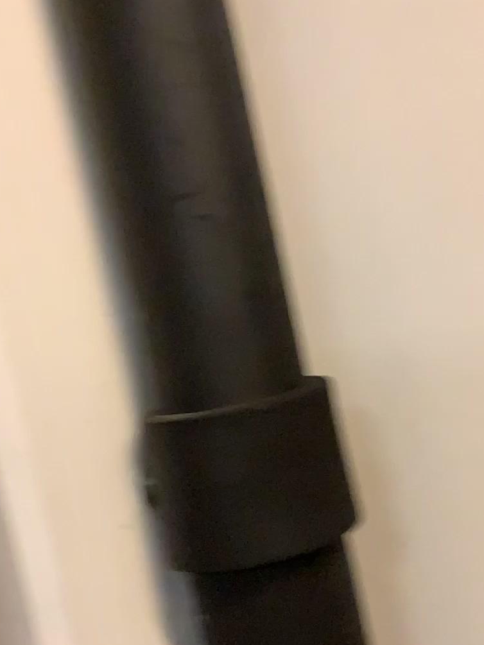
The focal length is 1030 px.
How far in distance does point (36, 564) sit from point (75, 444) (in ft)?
0.38

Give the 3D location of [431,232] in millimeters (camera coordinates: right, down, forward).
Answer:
(203, -96, 1104)

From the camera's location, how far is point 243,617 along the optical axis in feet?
3.12

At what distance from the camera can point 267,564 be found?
94 cm

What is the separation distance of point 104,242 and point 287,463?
282 mm

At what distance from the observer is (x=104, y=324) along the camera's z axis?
3.36 feet

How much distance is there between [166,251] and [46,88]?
0.71 ft

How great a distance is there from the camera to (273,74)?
1166mm

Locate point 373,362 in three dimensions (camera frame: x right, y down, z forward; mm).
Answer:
(151, 46, 1173)

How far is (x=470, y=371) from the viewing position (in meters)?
1.11

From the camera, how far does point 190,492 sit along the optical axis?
3.06 feet

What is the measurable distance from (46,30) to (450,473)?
0.63 meters

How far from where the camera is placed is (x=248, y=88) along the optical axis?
3.90ft

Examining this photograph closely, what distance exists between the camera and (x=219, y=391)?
0.94m

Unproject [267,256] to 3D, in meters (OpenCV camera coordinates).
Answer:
(0.02, -0.06, 0.96)

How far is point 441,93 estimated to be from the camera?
3.51 ft
